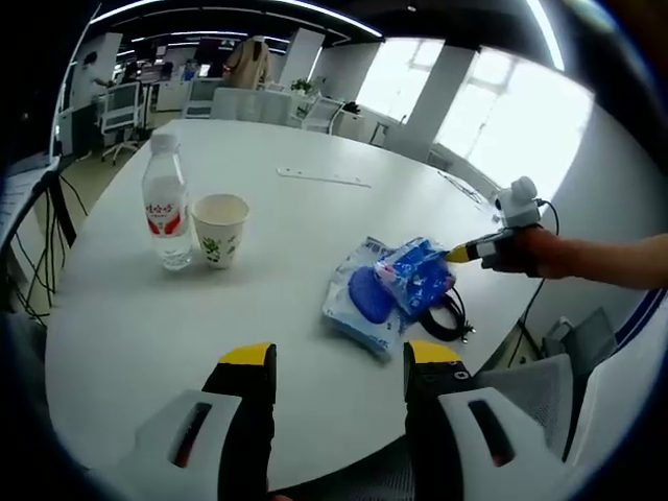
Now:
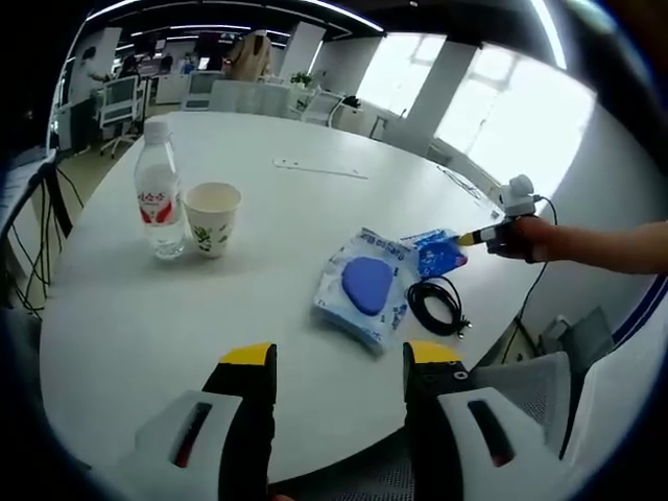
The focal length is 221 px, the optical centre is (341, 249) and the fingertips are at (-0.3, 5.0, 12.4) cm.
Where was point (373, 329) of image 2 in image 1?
[380, 337]
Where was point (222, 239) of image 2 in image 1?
[230, 250]
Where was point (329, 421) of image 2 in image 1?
[336, 426]
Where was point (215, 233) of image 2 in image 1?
[224, 244]
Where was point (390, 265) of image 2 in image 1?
[395, 274]
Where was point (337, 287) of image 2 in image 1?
[344, 296]
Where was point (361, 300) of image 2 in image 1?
[368, 308]
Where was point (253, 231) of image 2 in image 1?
[259, 241]
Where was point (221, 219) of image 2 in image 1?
[230, 231]
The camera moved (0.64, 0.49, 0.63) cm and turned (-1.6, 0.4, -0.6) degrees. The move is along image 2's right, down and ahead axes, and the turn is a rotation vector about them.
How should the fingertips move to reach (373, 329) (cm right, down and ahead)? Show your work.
Match in image 1: (380, 337)
Lens distortion: small
Without the rotation = (380, 337) rotated by (1.6, -0.4, 0.6) degrees = (377, 330)
Disparity in x = 377 - 373 = 4 px, too small to triangulate
Depth ~ 25.8 cm
Right of the camera ~ 4.1 cm
Down from the camera ~ 9.9 cm
Offset = (right, down, depth) - fingertips = (4.1, 9.9, 25.8) - (-0.3, 5.0, 12.4) = (4.4, 4.9, 13.4) cm
If I closed now, would that point be between the fingertips? no
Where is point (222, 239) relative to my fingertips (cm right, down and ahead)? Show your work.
Match in image 1: (230, 250)
Lens distortion: small
Without the rotation = (230, 250) rotated by (1.6, -0.4, 0.6) degrees = (228, 243)
Disparity in x = 228 - 222 = 6 px, too small to triangulate
Depth ~ 24.3 cm
Right of the camera ~ -14.5 cm
Down from the camera ~ -1.2 cm
Offset = (right, down, depth) - fingertips = (-14.5, -1.2, 24.3) - (-0.3, 5.0, 12.4) = (-14.2, -6.2, 11.9) cm
If I closed now, would that point be between the fingertips? no
